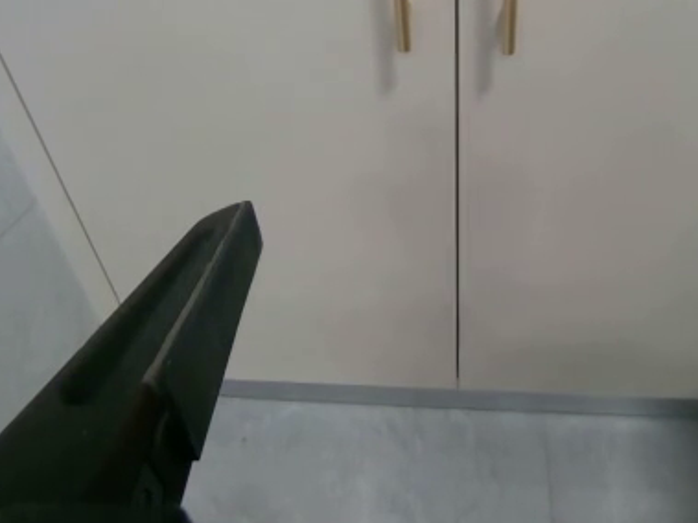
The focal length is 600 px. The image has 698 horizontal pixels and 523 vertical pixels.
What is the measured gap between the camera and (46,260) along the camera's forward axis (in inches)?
26.73

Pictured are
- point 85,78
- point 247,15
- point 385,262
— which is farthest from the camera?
point 385,262

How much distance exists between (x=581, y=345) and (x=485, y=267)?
160mm

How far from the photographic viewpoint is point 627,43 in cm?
43.9

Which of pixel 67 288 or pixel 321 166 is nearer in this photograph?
pixel 321 166

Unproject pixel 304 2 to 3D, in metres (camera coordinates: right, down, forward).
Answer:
(-0.034, -0.203, 0.472)

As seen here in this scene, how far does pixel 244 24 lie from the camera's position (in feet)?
1.619

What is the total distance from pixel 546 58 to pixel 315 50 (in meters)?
0.188

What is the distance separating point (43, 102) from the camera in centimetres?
58.1

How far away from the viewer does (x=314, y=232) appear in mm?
620

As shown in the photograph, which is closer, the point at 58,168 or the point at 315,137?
the point at 315,137

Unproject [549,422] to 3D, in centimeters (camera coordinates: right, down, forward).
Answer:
(27.4, 22.1, 79.6)

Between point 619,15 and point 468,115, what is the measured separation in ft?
0.470

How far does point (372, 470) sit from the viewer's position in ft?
2.591

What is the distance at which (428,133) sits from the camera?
1.719ft

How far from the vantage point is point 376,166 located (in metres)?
0.556

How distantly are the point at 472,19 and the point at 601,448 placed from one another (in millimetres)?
584
